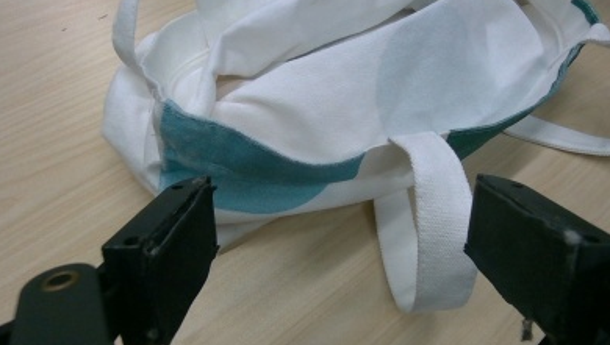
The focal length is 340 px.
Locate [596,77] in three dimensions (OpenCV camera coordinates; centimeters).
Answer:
(23.8, -7.8, 26.6)

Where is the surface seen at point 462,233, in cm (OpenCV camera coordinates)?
(5.9, 2.3, 12.6)

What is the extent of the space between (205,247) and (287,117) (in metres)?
0.107

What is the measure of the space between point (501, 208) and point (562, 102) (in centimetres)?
23.6

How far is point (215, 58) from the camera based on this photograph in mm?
190

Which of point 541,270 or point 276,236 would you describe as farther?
point 276,236

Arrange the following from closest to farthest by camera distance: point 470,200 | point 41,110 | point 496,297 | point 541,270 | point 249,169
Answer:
point 541,270 < point 470,200 < point 249,169 < point 496,297 < point 41,110

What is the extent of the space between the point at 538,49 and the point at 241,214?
9.97 inches

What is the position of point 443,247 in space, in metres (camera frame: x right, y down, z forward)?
(0.053, 0.028, 0.127)

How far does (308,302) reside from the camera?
0.176m

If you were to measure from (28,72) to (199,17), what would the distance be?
0.534ft

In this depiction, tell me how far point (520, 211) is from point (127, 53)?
210 millimetres

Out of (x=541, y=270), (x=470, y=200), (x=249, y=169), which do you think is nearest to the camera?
(x=541, y=270)

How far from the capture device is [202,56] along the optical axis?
0.704 feet

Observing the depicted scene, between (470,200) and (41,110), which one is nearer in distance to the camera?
(470,200)

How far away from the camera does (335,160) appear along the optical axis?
188 millimetres

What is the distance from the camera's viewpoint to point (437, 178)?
13.1 cm

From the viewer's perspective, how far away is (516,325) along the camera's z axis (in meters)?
0.169

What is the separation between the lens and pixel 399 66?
0.618 ft

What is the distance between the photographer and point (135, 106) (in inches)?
7.54

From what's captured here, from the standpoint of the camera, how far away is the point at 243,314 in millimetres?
173

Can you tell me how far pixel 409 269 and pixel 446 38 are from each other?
0.137 metres

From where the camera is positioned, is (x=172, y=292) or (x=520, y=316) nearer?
(x=172, y=292)
